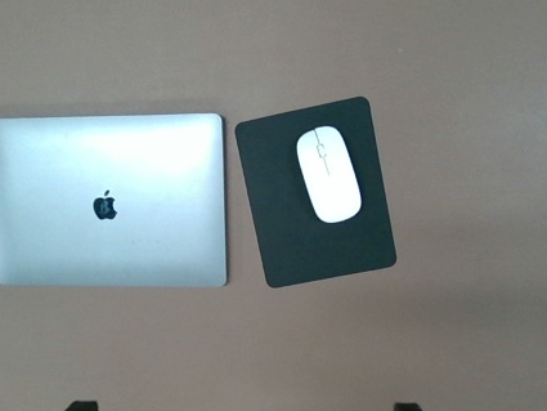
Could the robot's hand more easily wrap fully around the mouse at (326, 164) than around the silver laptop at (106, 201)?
yes
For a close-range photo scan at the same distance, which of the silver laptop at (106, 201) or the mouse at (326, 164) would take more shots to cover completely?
the silver laptop
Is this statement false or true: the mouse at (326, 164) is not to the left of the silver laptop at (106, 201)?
true
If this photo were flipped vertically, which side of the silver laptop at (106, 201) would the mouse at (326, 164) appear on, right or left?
right
